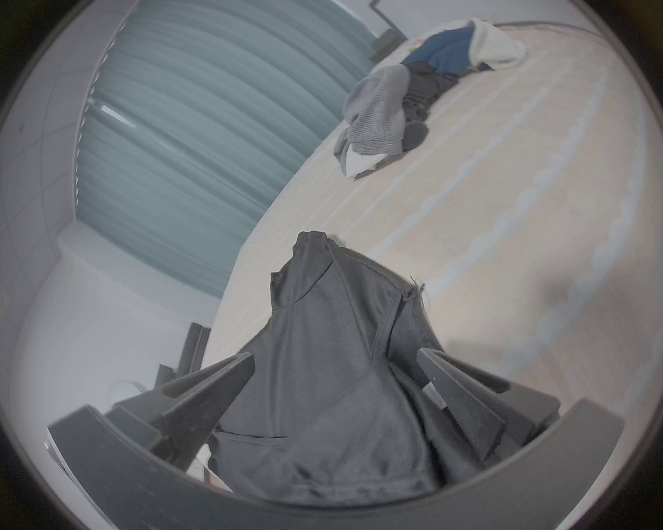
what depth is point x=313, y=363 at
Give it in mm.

191

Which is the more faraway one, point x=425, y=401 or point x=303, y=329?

point x=303, y=329

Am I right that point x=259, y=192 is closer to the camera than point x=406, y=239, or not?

no

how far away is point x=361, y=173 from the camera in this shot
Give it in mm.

330

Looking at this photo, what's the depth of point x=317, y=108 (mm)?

1101

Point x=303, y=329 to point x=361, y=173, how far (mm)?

303

